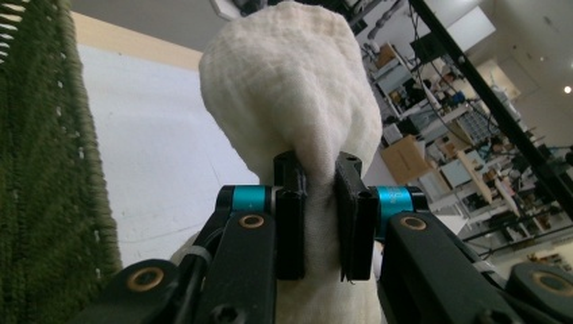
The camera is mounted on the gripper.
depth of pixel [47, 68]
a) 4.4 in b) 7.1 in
b)
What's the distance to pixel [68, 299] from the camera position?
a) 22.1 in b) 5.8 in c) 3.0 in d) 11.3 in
b)
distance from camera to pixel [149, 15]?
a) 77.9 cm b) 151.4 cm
b)
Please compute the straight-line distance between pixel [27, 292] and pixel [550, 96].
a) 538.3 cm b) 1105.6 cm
a)
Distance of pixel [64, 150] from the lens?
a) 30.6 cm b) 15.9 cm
b)
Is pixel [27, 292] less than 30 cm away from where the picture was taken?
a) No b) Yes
b)
